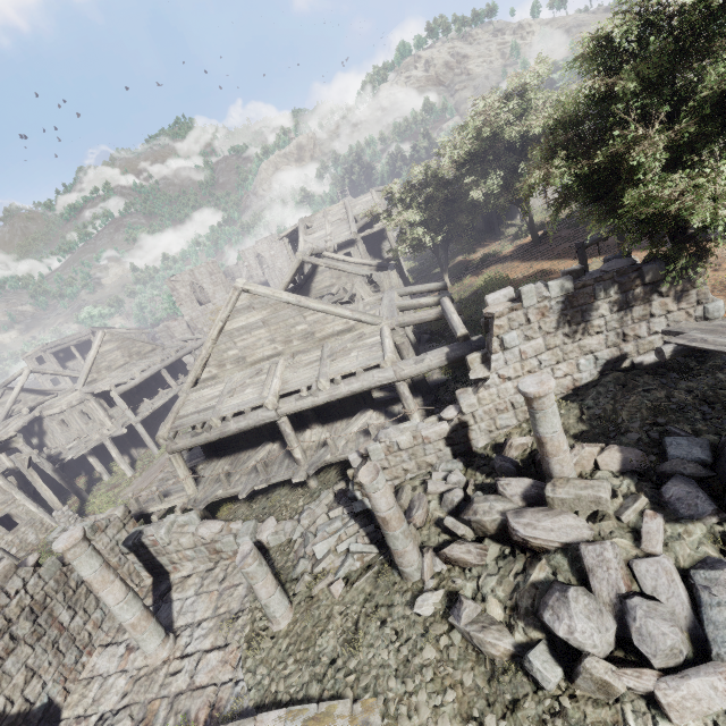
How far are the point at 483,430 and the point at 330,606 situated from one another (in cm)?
560

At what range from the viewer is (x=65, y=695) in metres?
9.01

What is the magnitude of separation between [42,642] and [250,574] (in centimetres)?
592

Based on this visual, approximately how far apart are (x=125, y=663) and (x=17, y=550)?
14.4 metres

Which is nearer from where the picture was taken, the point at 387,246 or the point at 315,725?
the point at 315,725

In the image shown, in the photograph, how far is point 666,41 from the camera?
6.71 meters

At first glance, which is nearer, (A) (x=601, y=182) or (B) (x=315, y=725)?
(B) (x=315, y=725)

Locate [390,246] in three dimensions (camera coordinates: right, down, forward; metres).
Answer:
(2.40, -10.06, 31.41)

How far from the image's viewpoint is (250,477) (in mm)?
13219

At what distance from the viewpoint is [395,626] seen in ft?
23.5

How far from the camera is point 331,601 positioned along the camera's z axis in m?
8.37

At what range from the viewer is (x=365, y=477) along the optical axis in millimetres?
7055

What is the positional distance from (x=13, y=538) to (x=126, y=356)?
14.0 metres

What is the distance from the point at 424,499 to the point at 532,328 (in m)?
4.88

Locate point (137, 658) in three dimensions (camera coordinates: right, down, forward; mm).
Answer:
(-5811, 7625, 9367)

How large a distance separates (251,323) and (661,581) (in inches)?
504

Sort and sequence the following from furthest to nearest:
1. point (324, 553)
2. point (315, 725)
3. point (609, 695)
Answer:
point (324, 553)
point (315, 725)
point (609, 695)

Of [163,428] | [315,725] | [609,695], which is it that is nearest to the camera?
[609,695]

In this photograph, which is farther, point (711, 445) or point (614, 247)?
point (614, 247)

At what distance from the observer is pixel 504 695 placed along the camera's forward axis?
5500 millimetres

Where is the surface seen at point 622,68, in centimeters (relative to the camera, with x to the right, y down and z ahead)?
(539, -612, 755)

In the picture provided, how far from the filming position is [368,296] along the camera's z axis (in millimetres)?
18250

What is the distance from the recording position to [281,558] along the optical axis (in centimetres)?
1048
